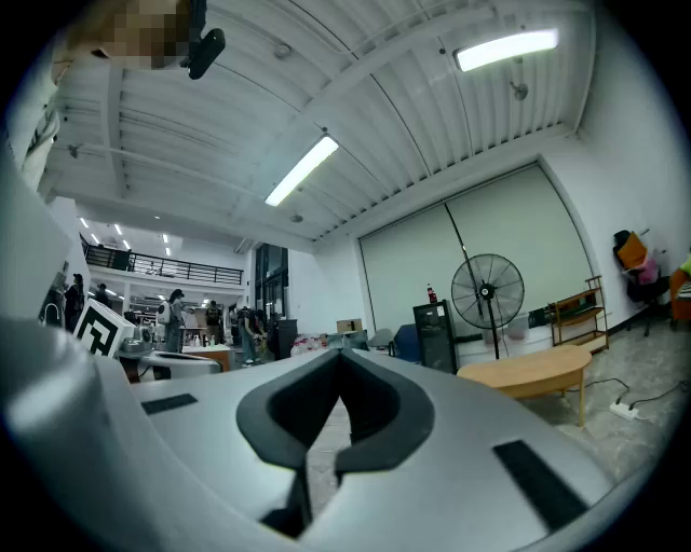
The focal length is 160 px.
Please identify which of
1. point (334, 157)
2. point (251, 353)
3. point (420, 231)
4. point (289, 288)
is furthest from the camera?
point (289, 288)

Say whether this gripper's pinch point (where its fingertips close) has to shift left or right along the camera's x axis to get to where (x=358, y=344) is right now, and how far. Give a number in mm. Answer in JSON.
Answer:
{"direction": "right", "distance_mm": 268}

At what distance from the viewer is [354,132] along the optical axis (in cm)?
151.6

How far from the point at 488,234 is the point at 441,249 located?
2.447ft

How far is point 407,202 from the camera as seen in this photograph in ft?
8.173

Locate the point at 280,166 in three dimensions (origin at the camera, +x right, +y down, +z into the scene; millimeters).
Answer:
(-785, -1333, 1782)

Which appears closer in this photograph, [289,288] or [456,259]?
[456,259]

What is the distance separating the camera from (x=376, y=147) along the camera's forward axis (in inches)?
68.60

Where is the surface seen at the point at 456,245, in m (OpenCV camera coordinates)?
(1.724, -0.401, 2.161)

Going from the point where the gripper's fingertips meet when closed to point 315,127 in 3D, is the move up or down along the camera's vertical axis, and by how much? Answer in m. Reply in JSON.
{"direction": "up", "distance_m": 1.601}

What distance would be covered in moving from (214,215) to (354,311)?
9.617 feet

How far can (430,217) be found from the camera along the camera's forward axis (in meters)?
2.470

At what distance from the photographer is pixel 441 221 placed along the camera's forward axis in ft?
7.687

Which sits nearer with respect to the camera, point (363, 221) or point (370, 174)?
point (370, 174)

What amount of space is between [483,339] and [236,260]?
23.986 feet

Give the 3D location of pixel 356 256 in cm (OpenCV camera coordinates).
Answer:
(28.6, -30.9, 318.9)

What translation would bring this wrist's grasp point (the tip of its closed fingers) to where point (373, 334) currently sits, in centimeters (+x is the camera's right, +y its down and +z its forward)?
(56.2, 109.0, 270.0)

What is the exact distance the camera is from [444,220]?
231.2cm

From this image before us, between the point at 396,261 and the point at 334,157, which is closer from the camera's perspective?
the point at 334,157

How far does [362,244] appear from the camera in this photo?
10.969ft

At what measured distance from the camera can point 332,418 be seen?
1.338 meters

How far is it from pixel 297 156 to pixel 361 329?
9.148ft

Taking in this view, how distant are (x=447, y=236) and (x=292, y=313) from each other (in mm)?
4027

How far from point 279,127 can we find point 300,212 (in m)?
1.541

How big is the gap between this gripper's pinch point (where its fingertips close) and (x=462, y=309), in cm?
202.8

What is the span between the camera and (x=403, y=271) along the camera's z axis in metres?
2.686

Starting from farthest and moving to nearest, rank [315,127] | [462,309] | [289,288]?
[289,288], [462,309], [315,127]
